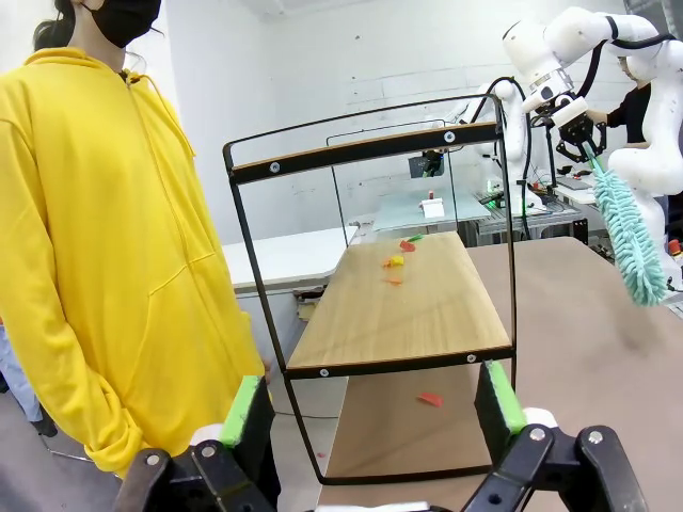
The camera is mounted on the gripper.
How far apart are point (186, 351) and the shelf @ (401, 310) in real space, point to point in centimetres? approx. 32.3 cm
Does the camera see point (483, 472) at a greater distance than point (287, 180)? nope
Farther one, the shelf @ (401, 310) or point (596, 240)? point (596, 240)
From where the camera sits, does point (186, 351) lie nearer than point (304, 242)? yep
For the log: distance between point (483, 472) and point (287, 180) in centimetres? approx. 319.9 cm
